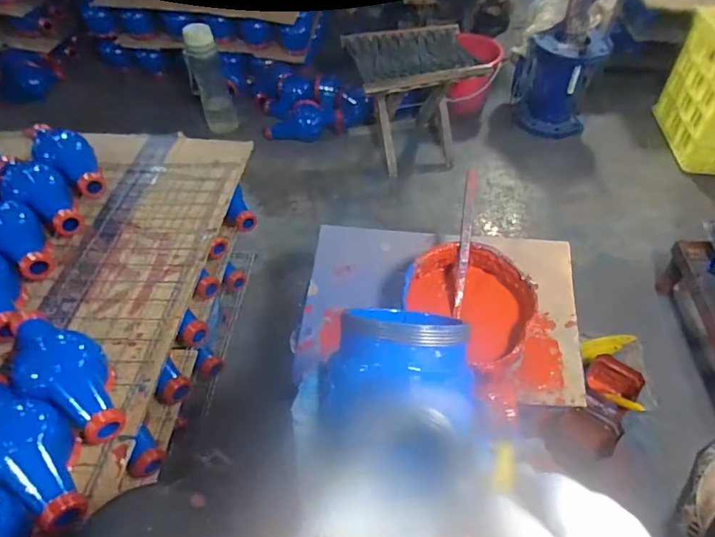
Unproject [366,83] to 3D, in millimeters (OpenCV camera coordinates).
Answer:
(24, -396, 1032)

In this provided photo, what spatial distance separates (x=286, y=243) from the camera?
3.589ft

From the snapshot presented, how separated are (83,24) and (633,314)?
1643 mm

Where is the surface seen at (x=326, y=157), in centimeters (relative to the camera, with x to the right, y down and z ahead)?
(-7.7, -29.4, 128.6)

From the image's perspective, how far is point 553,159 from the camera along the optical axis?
126.2 cm

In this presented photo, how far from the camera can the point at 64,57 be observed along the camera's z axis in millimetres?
1452

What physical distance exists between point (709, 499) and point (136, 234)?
0.97 m

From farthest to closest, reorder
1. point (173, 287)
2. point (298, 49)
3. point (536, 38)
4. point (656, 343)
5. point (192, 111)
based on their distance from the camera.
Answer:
point (192, 111), point (298, 49), point (536, 38), point (656, 343), point (173, 287)

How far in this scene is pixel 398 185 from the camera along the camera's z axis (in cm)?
121.4

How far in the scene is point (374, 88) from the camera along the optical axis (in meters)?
1.04

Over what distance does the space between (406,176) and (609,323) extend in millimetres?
594

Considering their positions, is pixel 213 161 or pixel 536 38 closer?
pixel 213 161

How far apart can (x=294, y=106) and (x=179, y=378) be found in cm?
87.0

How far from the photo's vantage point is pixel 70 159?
0.86 meters

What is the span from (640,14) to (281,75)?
101.4 centimetres

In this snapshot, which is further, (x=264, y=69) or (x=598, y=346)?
(x=264, y=69)

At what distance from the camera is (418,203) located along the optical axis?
1.20 metres

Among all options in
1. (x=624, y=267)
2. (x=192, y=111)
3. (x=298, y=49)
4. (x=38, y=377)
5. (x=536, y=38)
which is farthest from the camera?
(x=192, y=111)

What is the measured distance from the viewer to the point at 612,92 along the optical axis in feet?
4.53

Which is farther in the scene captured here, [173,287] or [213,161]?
[213,161]

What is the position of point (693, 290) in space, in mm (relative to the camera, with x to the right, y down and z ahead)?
(616, 39, 815)

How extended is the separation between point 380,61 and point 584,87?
0.62 meters

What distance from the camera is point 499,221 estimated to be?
111.3 cm
